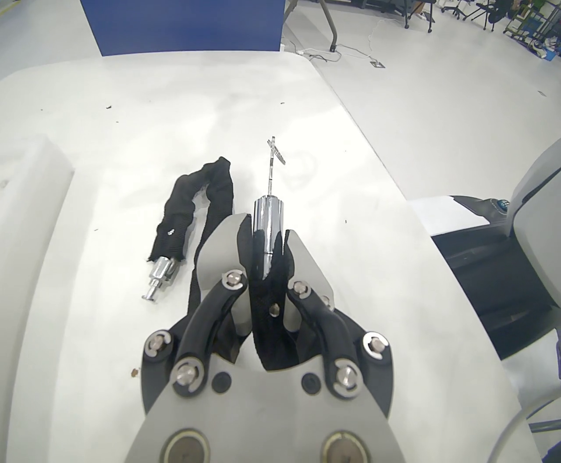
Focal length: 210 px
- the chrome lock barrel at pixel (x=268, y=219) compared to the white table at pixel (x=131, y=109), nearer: The chrome lock barrel.
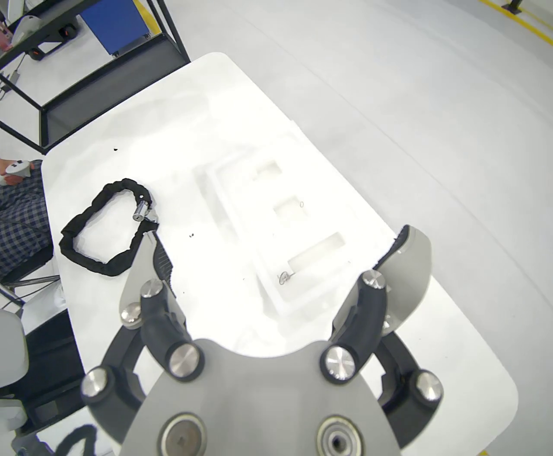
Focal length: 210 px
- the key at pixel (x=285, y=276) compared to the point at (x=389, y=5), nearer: The key at pixel (x=285, y=276).
